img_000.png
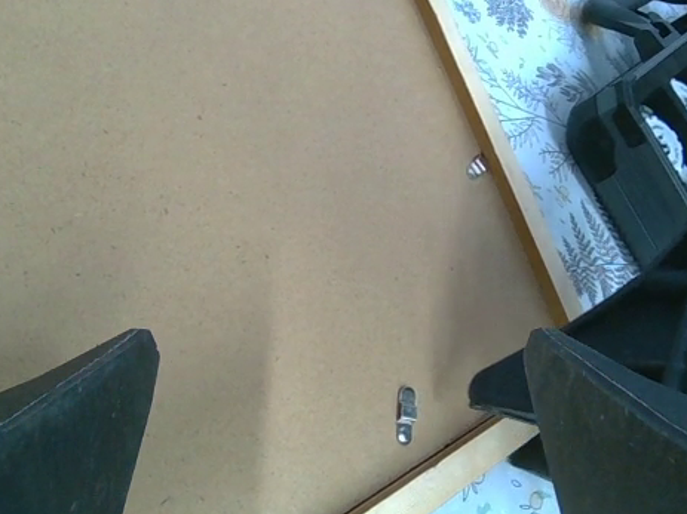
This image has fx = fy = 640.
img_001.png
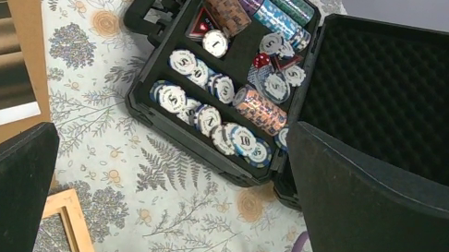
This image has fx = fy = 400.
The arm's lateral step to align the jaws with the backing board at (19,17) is one hundred ninety-four millimetres to the left.
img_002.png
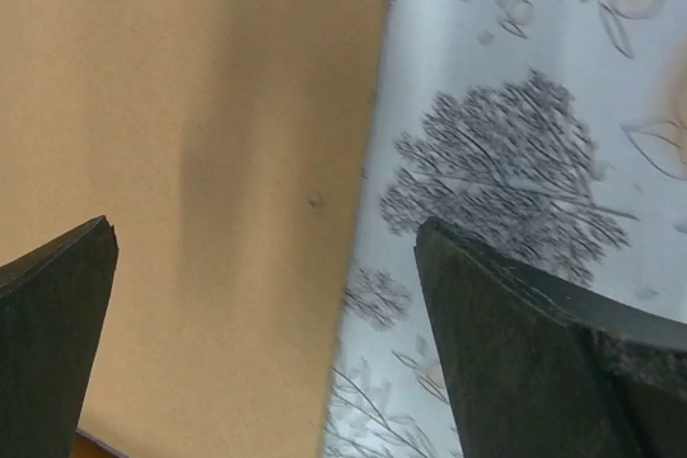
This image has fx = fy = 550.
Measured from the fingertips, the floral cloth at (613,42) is ninety-six millimetres away.
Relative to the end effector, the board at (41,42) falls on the left.
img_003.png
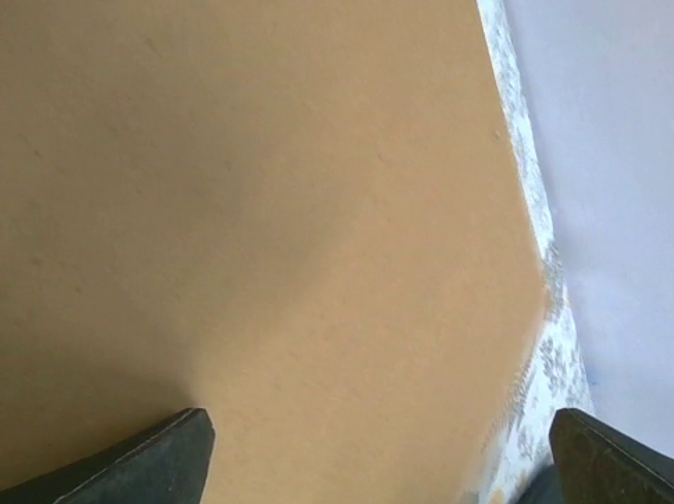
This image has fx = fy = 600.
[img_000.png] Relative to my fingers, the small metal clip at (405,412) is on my right.
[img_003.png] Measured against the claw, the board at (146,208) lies left.
